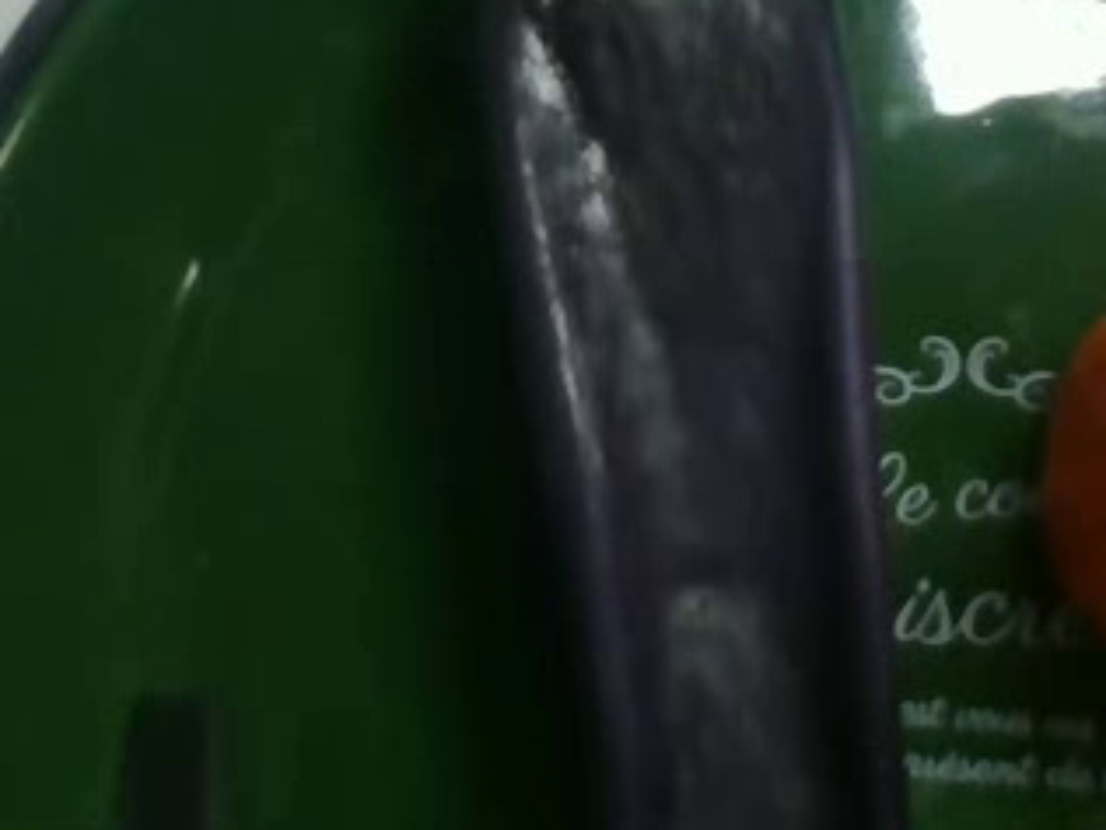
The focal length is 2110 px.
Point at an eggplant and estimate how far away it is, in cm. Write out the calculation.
Location: (659, 71)
Edges: (542, 472), (872, 427)
Apparent size = √((872 - 542)² + (472 - 427)²) = 333 px
Physical size ≈ 3.3 cm
Distance from the camera = focal length × physical size / apparent size = 2110 × 3.3 / 333 = 20.9 cm
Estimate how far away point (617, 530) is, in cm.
20.9
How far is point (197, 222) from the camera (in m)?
0.23
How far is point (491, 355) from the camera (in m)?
0.23
